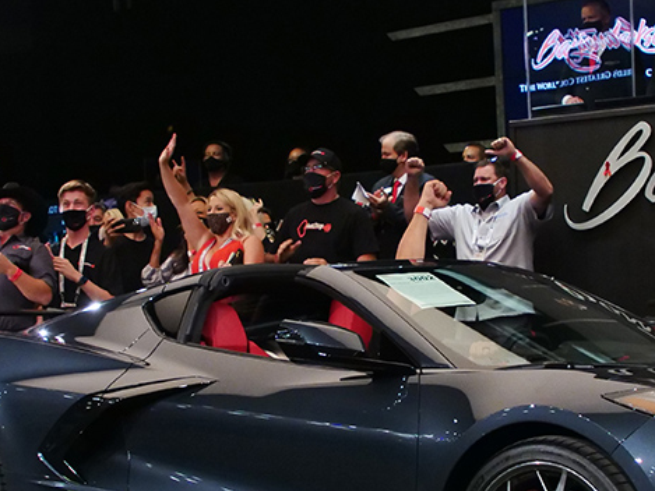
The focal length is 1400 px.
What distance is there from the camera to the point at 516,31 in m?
9.80

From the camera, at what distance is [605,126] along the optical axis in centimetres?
894

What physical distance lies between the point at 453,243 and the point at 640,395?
5.26 meters

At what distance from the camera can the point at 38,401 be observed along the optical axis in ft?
17.4

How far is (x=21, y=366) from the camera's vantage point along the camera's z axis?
547 centimetres

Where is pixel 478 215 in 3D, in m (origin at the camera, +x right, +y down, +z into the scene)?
(0.91, -0.18, 8.42)

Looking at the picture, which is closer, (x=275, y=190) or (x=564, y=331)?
(x=564, y=331)

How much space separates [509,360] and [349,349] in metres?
0.50

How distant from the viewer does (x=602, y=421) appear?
3802 millimetres

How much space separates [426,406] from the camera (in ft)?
13.9

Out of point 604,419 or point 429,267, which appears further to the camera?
point 429,267

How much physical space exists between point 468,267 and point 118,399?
52.9 inches

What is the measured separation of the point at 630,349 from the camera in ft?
15.3

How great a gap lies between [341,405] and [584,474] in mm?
935

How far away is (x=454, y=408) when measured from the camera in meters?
4.16

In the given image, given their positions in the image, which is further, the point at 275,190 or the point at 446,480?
the point at 275,190

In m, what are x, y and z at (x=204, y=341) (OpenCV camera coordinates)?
(-0.44, 0.35, 5.15)

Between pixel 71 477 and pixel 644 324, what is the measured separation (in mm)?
2151

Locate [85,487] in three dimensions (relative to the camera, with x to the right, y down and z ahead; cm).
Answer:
(-86, 87, 509)

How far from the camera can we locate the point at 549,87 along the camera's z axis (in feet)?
30.4

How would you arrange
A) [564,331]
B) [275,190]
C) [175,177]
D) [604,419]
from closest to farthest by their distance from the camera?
[604,419]
[564,331]
[175,177]
[275,190]

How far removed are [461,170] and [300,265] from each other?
17.2ft

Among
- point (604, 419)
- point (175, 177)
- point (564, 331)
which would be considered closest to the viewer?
point (604, 419)
